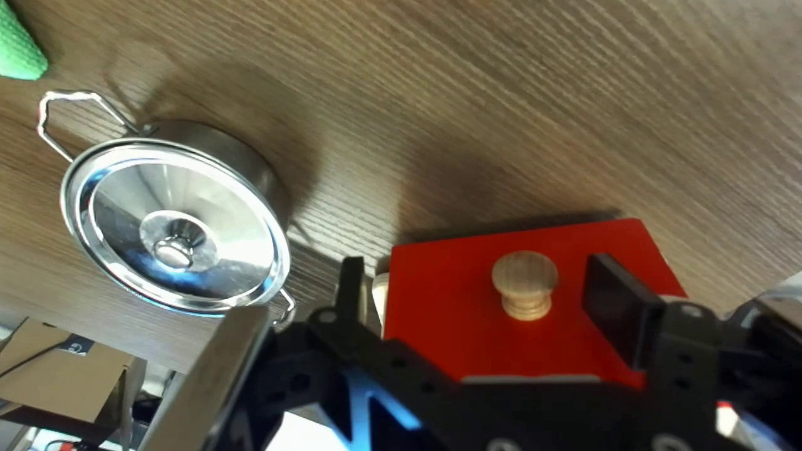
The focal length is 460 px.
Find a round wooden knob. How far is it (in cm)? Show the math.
Position in the image: (525, 275)
Endpoints: (524, 250), (524, 321)
Span in pixels = 321 - 250 = 71 px
Actual span ≈ 2.8 cm
Depth = focal length · actual span / span in pixels = 460 · 2.8 / 71 = 18.1 cm
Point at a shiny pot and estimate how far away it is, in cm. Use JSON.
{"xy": [170, 237], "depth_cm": 20.2}
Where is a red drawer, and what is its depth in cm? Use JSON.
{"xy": [451, 313], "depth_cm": 18.6}
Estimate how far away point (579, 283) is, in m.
0.183
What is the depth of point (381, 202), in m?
0.225
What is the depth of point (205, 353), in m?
0.100
